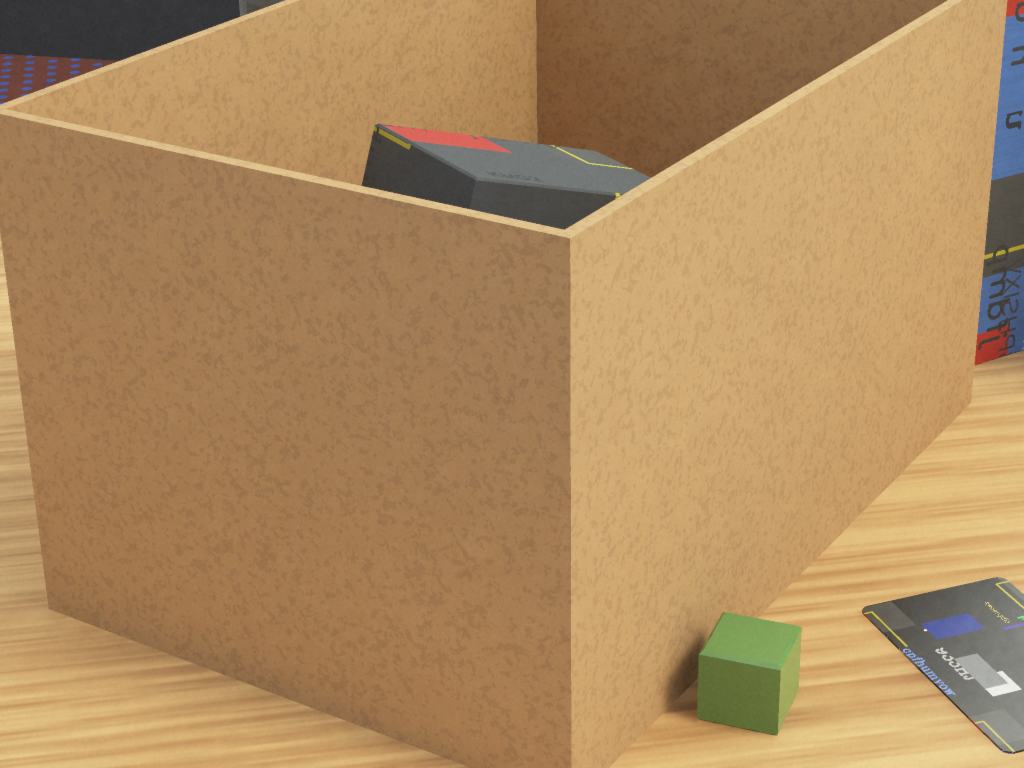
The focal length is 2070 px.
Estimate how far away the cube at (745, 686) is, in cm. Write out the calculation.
Actual span ≈ 3.3 cm
Edge pixels: (738, 727), (759, 618)
Apparent span = √((759 - 738)² + (727 - 618)²) = 111 px
Distance = focal length × actual span / apparent span = 2070 × 3.3 / 111 = 61.5 cm
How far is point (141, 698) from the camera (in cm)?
62.9
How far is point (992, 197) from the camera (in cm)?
80.4
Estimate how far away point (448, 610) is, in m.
0.58
